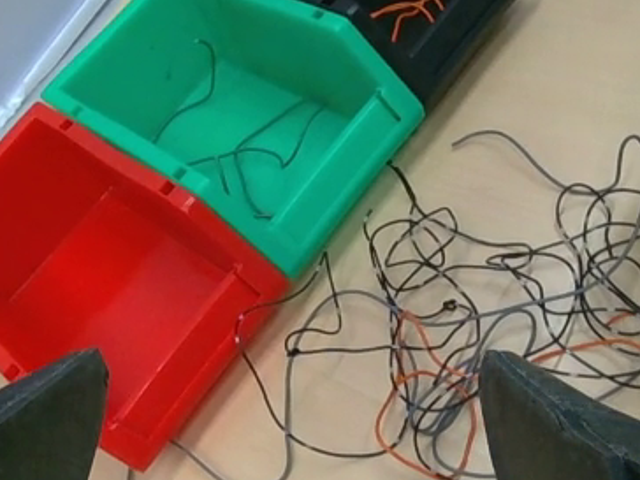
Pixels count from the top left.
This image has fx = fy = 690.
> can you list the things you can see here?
there's a red bin, a green bin, a black bin, a bunch of grey, black and orange cables, a light tabletop and two dark gripper fingers.
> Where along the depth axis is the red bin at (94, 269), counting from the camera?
0.423 metres.
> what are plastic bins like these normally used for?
sorting and storing small parts
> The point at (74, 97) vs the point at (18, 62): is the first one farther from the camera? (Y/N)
N.
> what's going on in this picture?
a gripper is held over a table where tangled cables lie next to a row of coloured plastic bins, a few of which have cables in them.
